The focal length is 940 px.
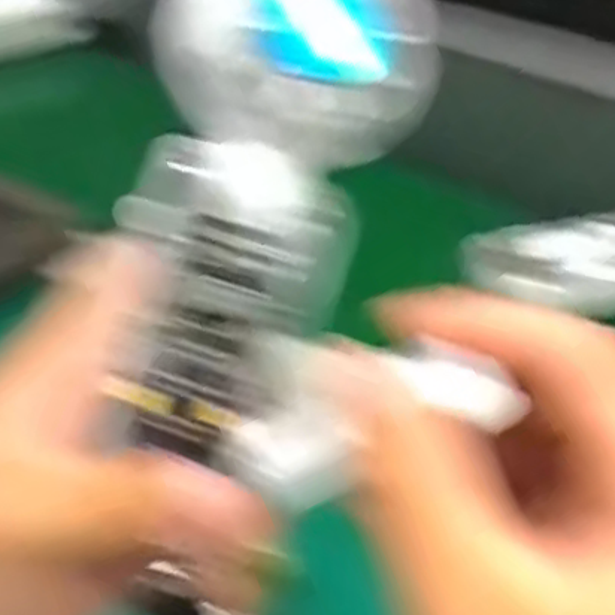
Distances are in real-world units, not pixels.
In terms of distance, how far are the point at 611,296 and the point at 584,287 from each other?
16mm

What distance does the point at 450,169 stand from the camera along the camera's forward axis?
0.63 metres

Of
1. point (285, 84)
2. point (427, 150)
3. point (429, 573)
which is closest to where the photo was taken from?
point (429, 573)

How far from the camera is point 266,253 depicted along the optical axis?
258 millimetres

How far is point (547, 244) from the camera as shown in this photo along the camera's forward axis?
50.0cm

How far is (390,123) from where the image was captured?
0.841ft

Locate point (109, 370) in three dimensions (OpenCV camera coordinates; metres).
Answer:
(-0.054, 0.017, 0.259)

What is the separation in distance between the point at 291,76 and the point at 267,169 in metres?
0.03

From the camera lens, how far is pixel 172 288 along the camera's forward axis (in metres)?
0.26

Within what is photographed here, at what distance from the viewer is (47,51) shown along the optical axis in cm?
74.4

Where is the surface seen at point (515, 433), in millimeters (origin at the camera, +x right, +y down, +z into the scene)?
(41, 25, 186)

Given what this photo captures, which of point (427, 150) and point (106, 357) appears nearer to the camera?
point (106, 357)

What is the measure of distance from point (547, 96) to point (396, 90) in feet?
1.28

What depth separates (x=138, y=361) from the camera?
25.9cm

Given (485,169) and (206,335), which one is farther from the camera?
(485,169)

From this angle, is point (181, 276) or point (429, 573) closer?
point (429, 573)

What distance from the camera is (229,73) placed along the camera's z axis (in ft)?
0.81

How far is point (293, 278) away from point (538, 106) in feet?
1.34

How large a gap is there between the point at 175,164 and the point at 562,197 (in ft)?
1.53

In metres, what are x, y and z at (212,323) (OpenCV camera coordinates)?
(-0.026, 0.004, 0.262)

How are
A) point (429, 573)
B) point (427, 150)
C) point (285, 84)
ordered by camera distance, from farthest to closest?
point (427, 150) > point (285, 84) > point (429, 573)

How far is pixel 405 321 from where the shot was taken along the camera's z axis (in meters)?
0.20

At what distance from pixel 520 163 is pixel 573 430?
0.48m
